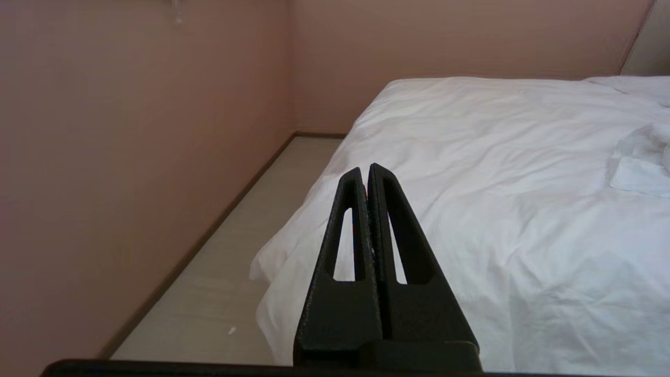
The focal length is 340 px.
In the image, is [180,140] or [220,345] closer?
[220,345]

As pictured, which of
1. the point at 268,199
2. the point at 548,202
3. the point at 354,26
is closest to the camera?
the point at 548,202

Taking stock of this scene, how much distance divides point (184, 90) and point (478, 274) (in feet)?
4.320

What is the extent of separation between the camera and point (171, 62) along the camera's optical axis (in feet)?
4.251

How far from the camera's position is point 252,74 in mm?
2047

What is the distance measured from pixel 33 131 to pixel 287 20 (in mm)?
2135

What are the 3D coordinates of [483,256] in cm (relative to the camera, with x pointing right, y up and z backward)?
(23.6, -10.3, -54.5)

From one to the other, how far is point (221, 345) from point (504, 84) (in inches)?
68.12

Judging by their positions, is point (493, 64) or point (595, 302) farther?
point (493, 64)

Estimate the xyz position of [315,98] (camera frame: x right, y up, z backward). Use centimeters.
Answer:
(-17.7, 79.2, -288.0)

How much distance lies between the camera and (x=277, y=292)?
664mm

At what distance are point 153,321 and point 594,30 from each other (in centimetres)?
317.5

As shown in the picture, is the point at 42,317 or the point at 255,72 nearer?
the point at 42,317

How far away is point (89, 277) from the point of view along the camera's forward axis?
96.5cm

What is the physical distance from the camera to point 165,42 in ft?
4.105

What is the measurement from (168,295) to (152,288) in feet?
0.221

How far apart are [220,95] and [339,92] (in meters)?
1.346

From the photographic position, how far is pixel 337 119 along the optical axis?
9.668ft

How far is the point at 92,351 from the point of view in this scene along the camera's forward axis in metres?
0.987

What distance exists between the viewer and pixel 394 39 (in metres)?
2.571

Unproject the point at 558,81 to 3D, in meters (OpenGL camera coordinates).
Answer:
(1.179, 0.587, -1.797)

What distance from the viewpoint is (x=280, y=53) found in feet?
8.160

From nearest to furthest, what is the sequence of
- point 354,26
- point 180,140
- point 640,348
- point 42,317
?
point 640,348
point 42,317
point 180,140
point 354,26
